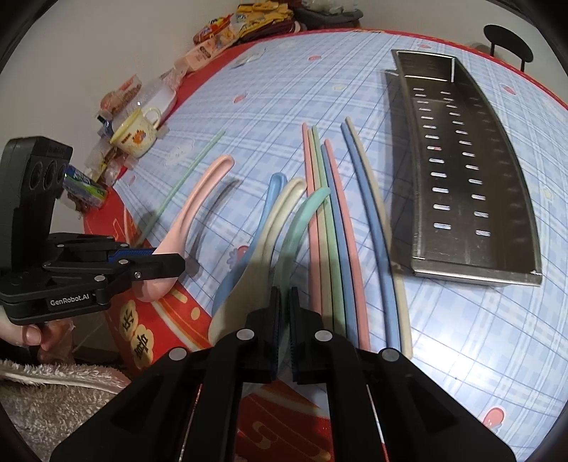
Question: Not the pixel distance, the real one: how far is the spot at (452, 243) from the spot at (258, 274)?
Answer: About 5.6 in

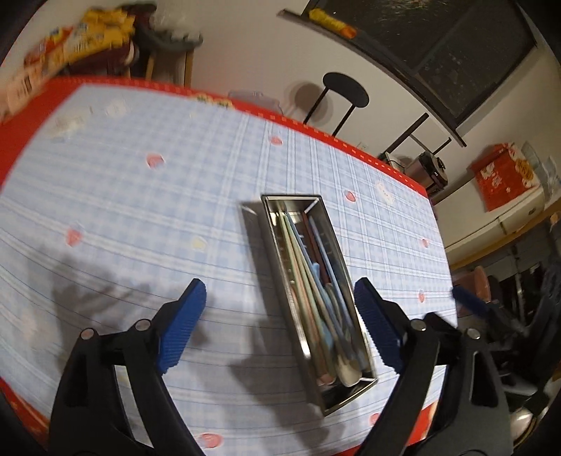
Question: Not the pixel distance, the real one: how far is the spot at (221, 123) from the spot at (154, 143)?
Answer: About 5.2 in

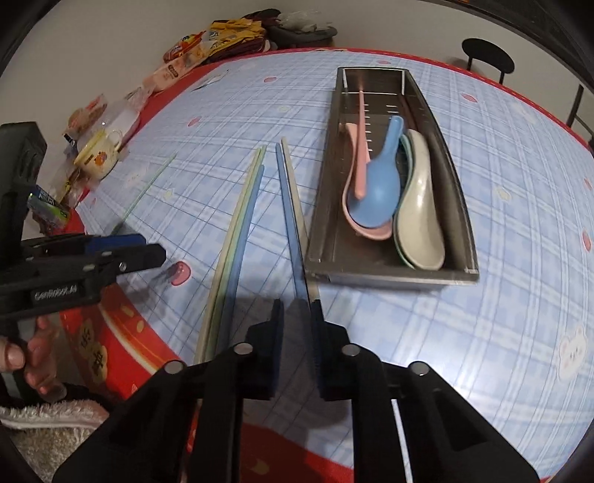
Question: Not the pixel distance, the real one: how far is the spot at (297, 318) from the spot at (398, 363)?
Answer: About 2.9 in

